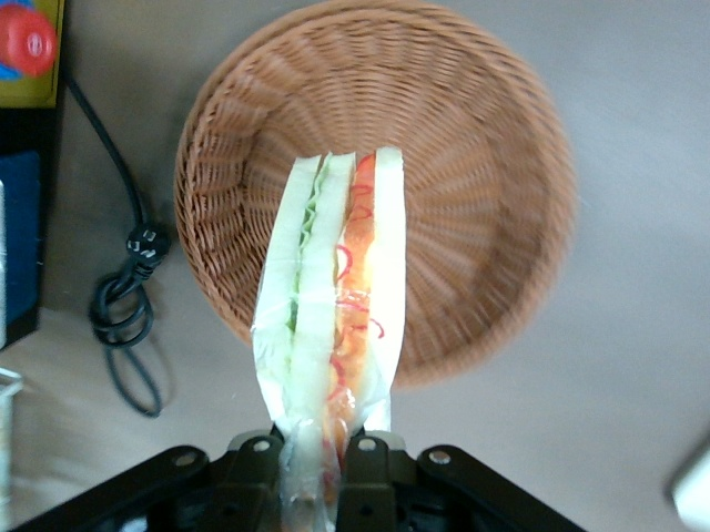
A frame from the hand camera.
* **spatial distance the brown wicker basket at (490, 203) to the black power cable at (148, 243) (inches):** 11.5
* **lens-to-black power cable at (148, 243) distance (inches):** 14.7
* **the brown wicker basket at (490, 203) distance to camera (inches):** 13.4
